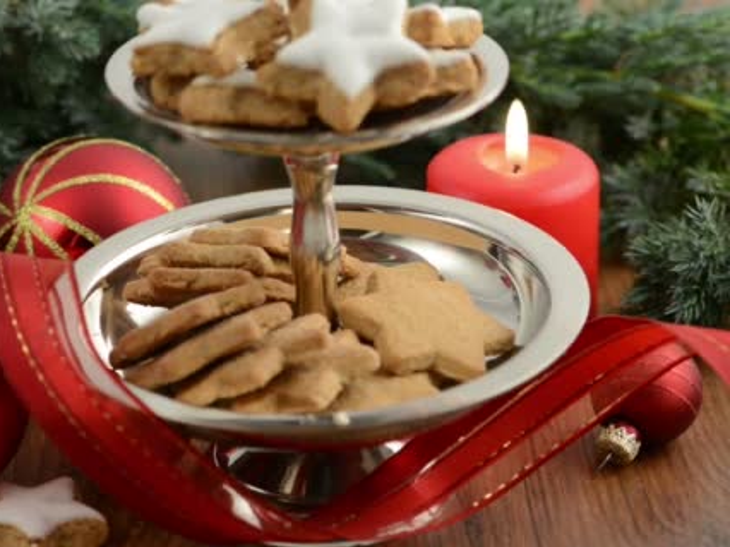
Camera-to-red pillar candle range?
901 mm
